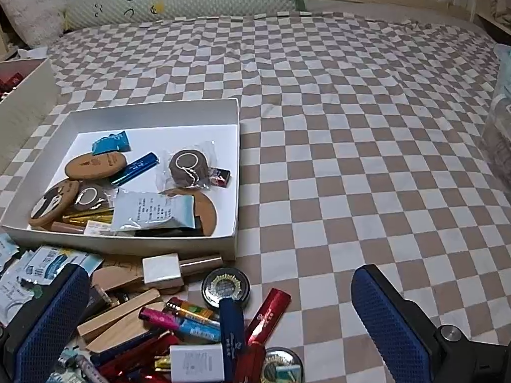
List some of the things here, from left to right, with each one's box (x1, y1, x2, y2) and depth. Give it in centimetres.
1. white shallow box: [1, 99, 240, 260], 53.0 cm
2. white plastic packet: [21, 246, 102, 285], 30.6 cm
3. red cosmetic tube: [98, 332, 180, 380], 24.3 cm
4. white plastic packet: [111, 189, 196, 231], 35.3 cm
5. small white box: [142, 254, 184, 290], 30.4 cm
6. red cosmetic tube: [246, 288, 291, 345], 27.0 cm

